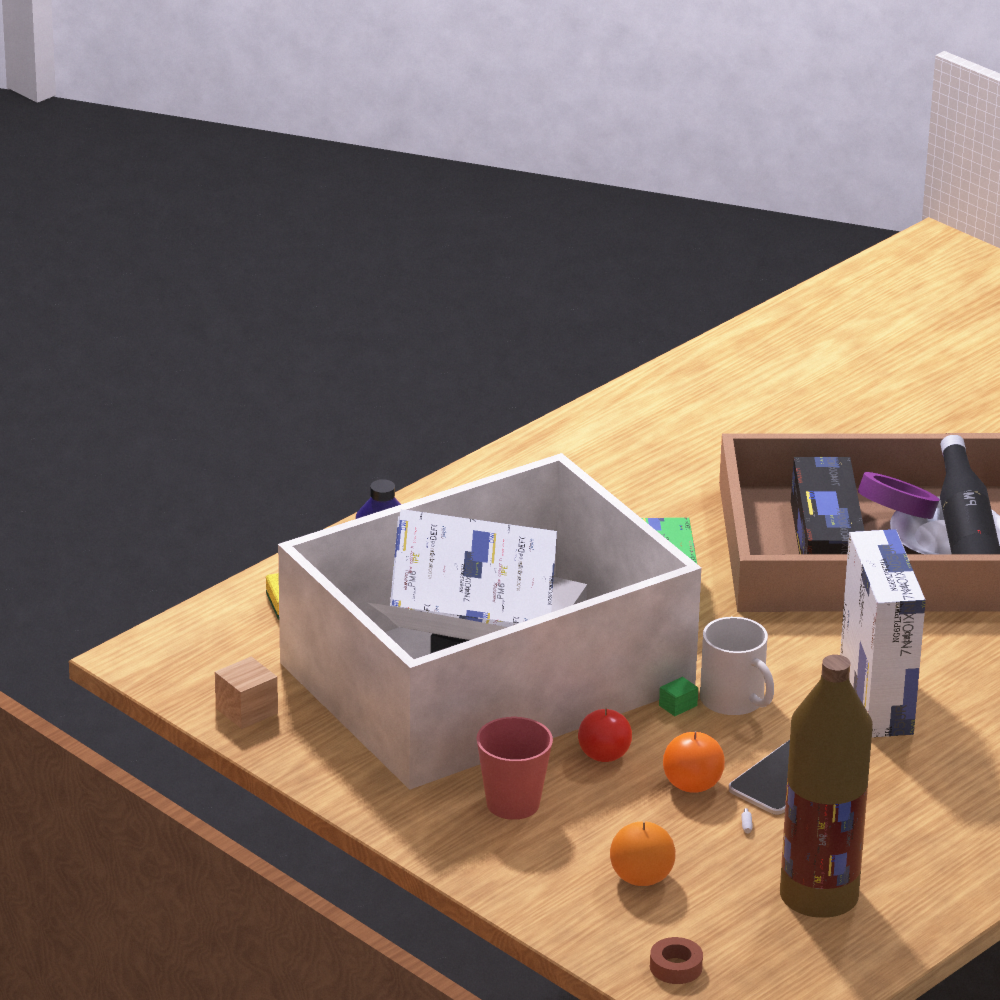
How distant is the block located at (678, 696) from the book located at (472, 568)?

roughly 0.29 m

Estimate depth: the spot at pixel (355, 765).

roughly 4.62 m

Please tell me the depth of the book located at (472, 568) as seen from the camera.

roughly 4.68 m

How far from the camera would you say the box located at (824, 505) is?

roughly 4.98 m

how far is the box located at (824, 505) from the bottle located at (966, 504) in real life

roughly 0.18 m

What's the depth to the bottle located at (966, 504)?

roughly 4.96 m

